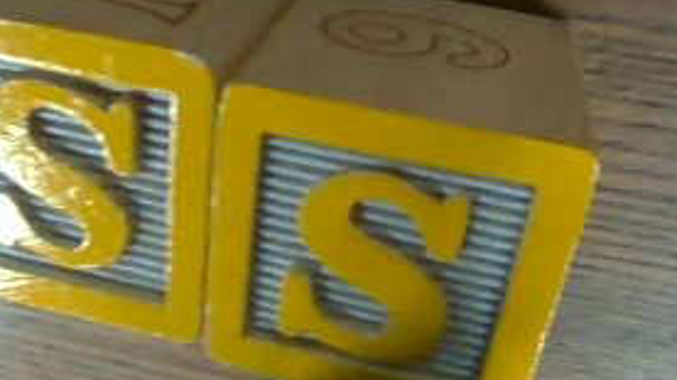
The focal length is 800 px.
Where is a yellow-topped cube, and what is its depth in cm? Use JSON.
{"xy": [410, 165], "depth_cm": 6.2}
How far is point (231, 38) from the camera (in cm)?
6.8
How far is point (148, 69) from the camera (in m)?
0.06
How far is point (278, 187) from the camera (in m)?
0.07
